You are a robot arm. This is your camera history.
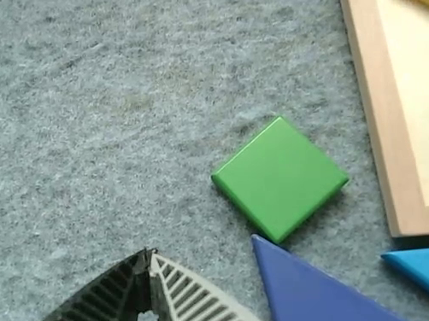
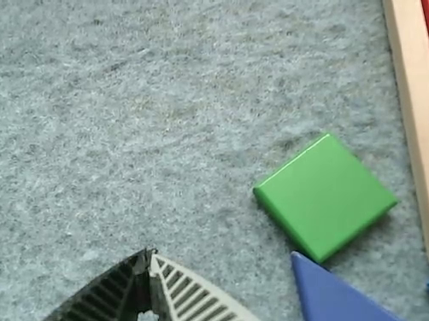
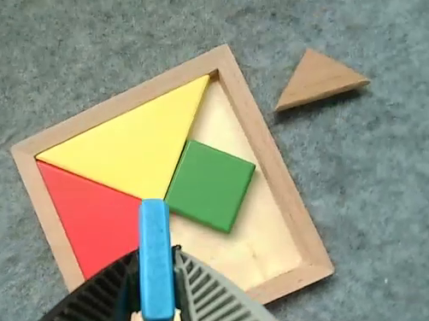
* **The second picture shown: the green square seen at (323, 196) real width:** 4cm.
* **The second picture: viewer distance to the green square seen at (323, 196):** 13cm.
